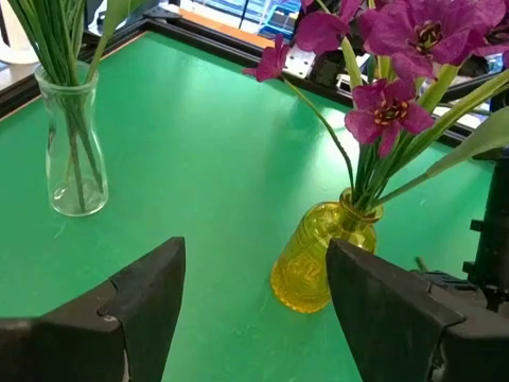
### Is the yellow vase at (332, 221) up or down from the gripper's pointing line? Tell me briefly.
It's down in the gripper's frame.

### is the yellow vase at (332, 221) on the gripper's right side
yes

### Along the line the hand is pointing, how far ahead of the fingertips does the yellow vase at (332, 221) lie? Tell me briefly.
The yellow vase at (332, 221) is 14.9 cm ahead.

